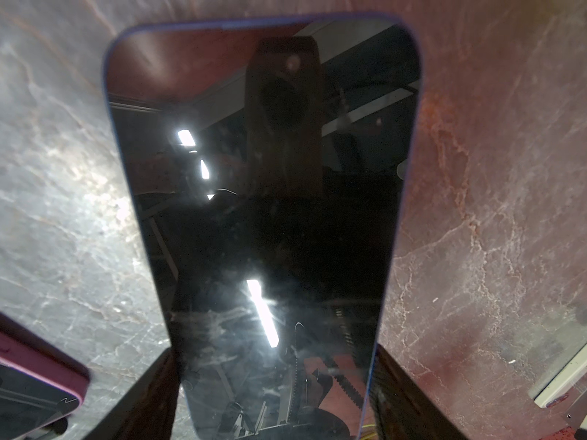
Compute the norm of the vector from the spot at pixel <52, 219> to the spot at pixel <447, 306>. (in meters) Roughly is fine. about 0.20 meters
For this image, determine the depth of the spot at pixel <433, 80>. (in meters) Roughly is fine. about 0.08 meters
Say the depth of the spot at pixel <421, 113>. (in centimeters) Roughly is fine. about 9 centimeters
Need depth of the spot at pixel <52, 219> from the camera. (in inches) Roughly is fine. about 3 inches
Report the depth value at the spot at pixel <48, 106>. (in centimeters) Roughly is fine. about 6 centimeters
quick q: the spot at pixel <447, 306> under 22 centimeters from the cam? yes
